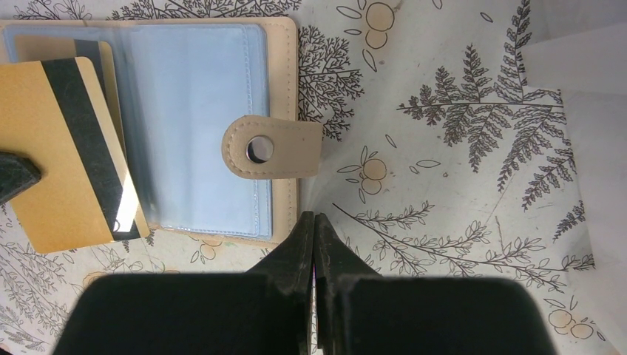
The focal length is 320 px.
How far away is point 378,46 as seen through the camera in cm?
12.3

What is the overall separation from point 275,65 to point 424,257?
0.107m

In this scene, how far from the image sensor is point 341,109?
0.134 metres

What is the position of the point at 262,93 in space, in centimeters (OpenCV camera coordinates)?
(-2.2, -3.6, 13.3)

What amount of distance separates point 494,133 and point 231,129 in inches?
3.88

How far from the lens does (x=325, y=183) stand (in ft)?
0.480

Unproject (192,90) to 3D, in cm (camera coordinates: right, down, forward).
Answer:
(-5.3, -3.9, 13.7)

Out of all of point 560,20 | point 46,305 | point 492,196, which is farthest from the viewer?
point 46,305

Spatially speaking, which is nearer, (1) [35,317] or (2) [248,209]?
(2) [248,209]

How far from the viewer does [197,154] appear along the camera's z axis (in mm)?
146

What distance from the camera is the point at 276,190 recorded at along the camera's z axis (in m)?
0.152

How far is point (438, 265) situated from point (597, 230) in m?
0.061

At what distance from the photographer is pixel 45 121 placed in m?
0.134

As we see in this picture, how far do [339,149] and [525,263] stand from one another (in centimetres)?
9.4

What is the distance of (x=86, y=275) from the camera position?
0.205 meters

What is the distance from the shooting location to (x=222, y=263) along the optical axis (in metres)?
0.175

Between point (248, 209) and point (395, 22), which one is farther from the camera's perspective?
point (248, 209)
